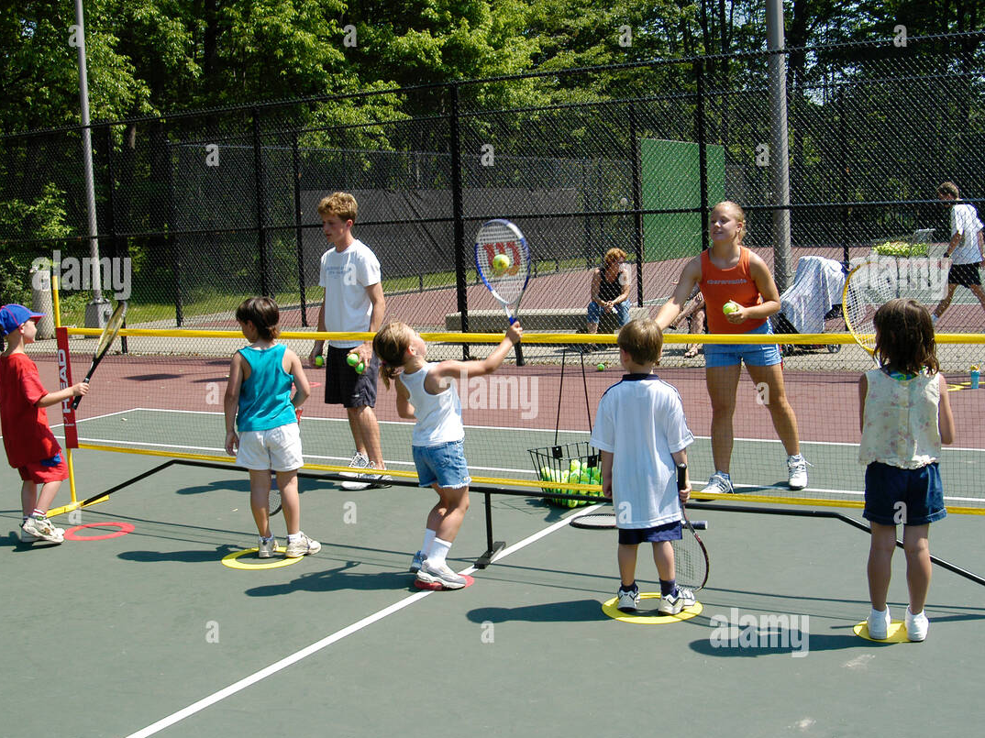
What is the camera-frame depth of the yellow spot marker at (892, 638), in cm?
507.0
